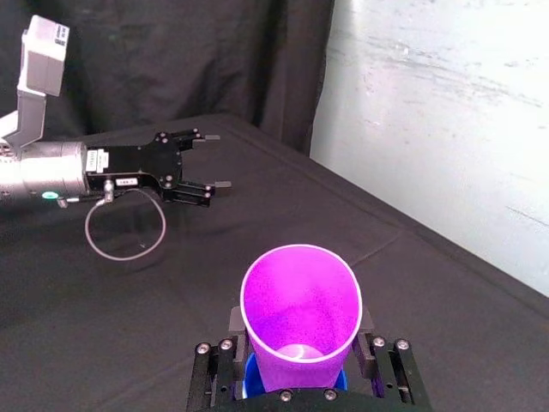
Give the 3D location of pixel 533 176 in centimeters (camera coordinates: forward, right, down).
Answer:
(59.3, 45.3, -6.2)

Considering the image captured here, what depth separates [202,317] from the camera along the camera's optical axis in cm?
35.3

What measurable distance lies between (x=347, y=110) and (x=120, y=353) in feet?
2.60

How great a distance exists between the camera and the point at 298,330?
209 mm

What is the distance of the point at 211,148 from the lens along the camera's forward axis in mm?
693

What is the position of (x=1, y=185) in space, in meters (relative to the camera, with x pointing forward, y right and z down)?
(0.315, -0.260, -0.024)

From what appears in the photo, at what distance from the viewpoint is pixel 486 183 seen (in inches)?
26.09

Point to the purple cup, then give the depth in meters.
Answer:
[300,313], 0.201 meters

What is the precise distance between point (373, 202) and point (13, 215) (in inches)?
21.31

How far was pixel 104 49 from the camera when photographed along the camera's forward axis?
70.3cm

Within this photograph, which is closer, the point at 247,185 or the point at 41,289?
the point at 41,289

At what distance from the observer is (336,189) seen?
0.58m

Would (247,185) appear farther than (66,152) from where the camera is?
Yes

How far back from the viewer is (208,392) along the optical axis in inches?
5.53

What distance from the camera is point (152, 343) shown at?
32.4 centimetres

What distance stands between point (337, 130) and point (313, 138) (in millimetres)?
112

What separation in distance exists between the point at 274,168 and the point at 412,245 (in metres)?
0.28

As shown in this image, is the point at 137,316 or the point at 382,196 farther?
the point at 382,196
